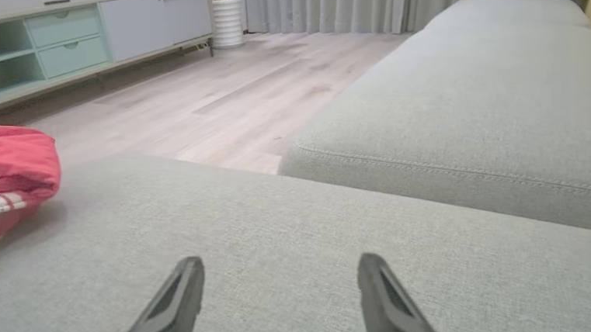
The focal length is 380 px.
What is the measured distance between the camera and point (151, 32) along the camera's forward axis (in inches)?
103.46

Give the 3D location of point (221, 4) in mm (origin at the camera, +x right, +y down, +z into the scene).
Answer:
(-602, -1288, 3326)

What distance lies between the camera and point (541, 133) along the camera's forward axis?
51.6 cm

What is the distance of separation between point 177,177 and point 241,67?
2.451m

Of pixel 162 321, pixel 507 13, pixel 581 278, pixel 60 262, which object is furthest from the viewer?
pixel 507 13

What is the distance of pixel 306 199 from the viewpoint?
1.221ft

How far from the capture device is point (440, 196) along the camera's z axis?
0.499 metres

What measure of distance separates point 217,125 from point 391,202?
1458mm

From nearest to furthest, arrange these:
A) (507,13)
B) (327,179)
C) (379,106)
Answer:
(327,179), (379,106), (507,13)

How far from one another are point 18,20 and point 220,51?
5.539ft

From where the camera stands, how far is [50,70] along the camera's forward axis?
204.3cm

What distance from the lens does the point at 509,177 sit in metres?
0.475

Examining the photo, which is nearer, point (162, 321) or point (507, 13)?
point (162, 321)

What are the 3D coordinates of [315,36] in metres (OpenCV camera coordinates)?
(0.177, -1.172, 3.792)

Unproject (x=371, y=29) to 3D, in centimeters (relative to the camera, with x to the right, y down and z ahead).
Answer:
(67.0, -119.1, 371.0)

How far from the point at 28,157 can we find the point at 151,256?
0.542ft

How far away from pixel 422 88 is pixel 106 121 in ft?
5.517

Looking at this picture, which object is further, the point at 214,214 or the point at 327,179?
the point at 327,179

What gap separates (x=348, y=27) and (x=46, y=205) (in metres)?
3.724

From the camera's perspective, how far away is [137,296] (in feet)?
0.808

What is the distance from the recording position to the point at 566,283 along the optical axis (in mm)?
240

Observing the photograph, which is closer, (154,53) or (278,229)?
(278,229)

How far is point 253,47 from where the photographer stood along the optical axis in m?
3.437
